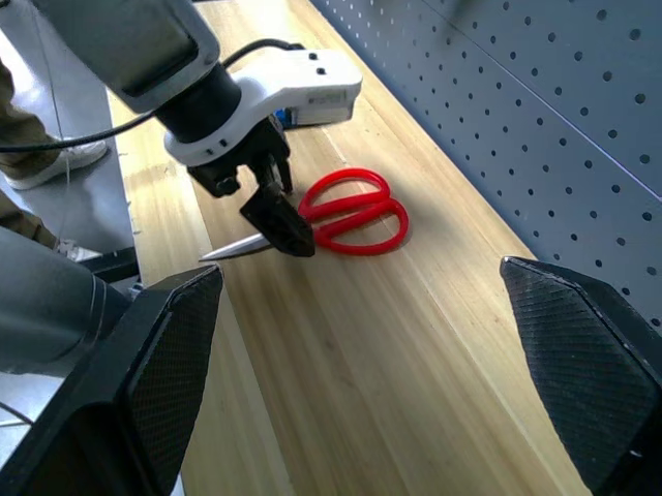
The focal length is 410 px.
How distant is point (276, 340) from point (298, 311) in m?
0.026

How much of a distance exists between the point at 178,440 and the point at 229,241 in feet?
0.809

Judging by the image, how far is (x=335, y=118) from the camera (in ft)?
0.853

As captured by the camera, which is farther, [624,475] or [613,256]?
[613,256]

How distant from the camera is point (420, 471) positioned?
21.9 centimetres

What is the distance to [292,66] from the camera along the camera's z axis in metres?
0.238

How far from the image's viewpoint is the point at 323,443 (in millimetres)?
224

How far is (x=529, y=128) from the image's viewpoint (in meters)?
0.298

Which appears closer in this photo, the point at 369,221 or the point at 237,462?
the point at 237,462

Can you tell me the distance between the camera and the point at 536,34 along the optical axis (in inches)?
10.54

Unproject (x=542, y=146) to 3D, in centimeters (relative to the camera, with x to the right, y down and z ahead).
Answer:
(15.6, -7.1, 29.2)

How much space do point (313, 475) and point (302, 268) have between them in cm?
13.7

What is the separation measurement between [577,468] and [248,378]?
19.7 cm

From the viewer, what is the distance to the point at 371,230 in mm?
328

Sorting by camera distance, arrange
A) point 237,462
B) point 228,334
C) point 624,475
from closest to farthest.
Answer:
point 624,475, point 237,462, point 228,334

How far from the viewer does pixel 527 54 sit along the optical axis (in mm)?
279

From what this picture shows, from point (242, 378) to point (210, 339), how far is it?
0.542 ft

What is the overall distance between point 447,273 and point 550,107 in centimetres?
13.4

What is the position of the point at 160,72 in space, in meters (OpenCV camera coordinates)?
(-0.078, -0.081, 0.190)

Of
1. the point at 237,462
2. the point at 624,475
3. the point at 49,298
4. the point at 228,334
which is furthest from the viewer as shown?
the point at 49,298

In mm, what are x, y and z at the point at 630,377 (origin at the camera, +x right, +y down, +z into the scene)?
(47, 21, 62)

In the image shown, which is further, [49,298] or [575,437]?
[49,298]

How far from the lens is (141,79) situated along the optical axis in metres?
0.189
